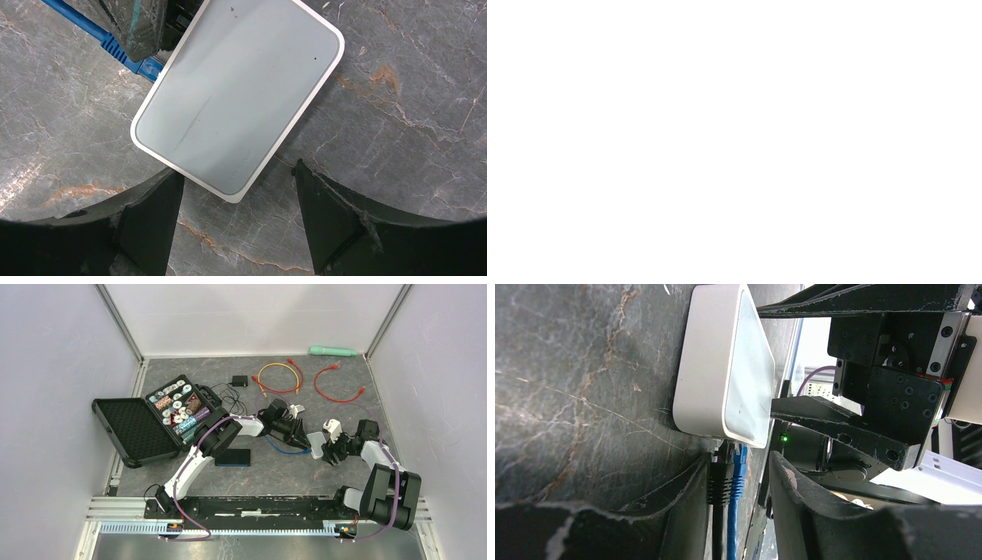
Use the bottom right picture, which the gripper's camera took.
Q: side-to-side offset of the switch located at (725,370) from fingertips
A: Should be 5 mm left.
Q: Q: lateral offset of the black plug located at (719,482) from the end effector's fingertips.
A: Just about 11 mm left.
